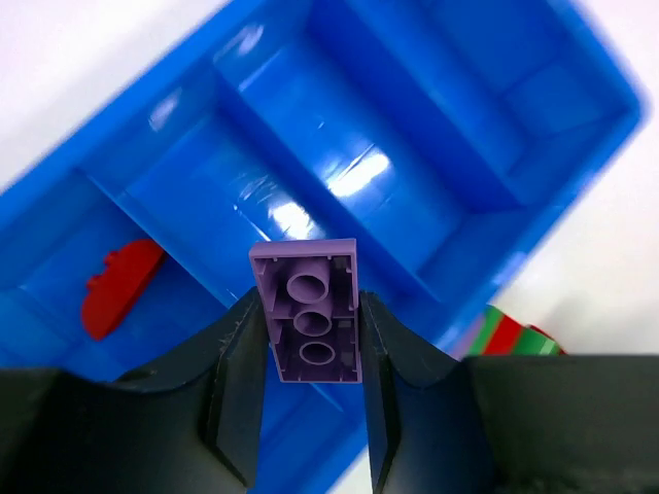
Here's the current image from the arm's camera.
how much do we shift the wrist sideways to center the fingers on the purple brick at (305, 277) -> Left: 0.2 cm
